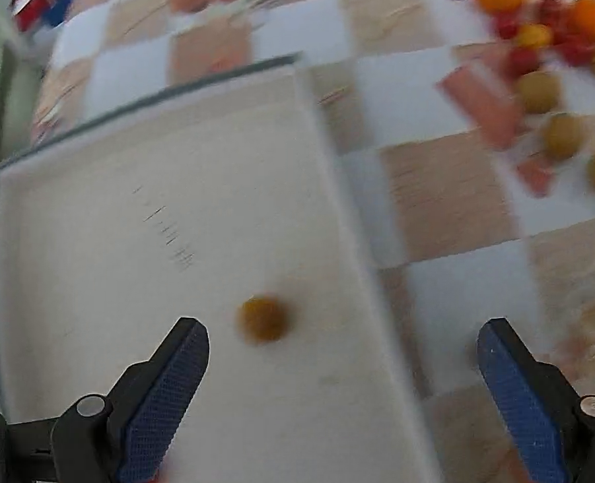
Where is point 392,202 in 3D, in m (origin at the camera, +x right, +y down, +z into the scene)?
(0.049, -0.020, 0.206)

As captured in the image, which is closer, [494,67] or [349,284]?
[349,284]

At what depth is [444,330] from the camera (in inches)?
7.24

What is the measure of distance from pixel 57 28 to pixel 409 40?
1.506 meters

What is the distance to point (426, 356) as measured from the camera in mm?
182

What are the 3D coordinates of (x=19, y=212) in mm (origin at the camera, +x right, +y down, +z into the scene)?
(-182, -15, 220)

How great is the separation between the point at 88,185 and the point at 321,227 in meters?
0.149

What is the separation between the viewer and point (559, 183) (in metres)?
0.191

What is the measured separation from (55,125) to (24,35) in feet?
4.475

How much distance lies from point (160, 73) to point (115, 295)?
155 mm

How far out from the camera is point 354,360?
0.604ft

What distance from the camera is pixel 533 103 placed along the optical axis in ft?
0.633

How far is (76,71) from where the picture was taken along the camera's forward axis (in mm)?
269

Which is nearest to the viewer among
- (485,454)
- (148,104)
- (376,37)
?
(485,454)

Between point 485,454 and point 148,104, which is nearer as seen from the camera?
point 485,454

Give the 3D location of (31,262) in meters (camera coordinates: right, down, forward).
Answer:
(-0.170, 0.016, 0.220)

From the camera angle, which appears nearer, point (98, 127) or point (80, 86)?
point (98, 127)

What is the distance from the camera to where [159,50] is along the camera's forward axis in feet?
0.870

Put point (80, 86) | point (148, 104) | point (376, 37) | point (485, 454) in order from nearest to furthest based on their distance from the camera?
point (485, 454) → point (148, 104) → point (376, 37) → point (80, 86)

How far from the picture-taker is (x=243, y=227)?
0.684ft

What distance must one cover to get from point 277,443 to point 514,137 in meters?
0.206

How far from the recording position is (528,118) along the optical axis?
0.205 meters

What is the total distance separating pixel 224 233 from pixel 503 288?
0.474 ft
